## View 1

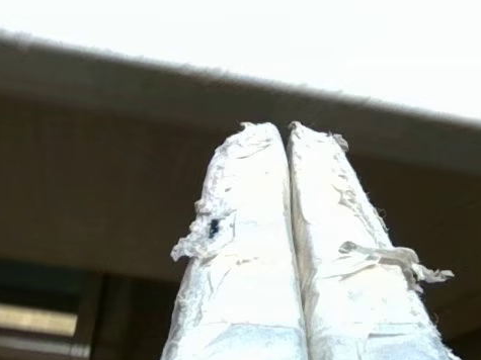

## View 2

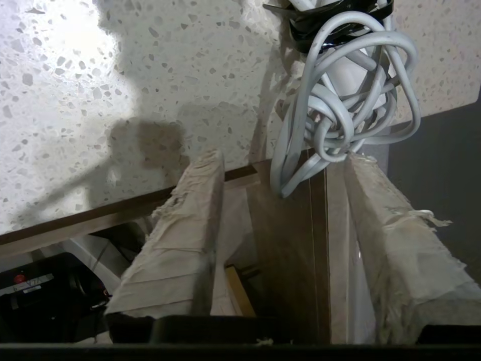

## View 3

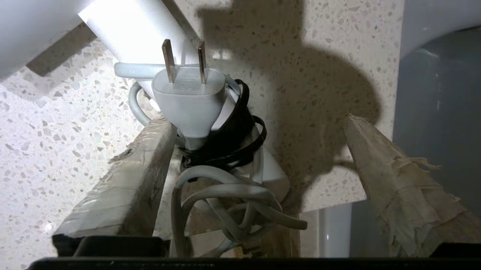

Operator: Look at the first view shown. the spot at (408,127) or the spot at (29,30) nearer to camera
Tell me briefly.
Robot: The spot at (29,30), by the look of it.
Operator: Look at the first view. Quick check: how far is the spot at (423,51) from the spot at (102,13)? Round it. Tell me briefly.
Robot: It comes to 12 centimetres.
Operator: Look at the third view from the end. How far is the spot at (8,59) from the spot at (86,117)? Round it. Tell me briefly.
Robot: About 6 centimetres apart.
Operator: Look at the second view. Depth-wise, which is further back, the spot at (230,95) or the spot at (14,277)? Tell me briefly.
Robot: It would be the spot at (14,277).
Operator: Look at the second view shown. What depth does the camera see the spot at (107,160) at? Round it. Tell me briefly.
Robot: Close to 17 centimetres.
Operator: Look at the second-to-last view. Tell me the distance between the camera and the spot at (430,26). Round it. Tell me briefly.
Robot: Roughly 21 centimetres.
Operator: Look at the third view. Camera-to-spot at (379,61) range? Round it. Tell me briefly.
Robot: It's 40 centimetres away.
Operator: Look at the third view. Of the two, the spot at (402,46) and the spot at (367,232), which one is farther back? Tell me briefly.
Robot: The spot at (367,232), by depth.
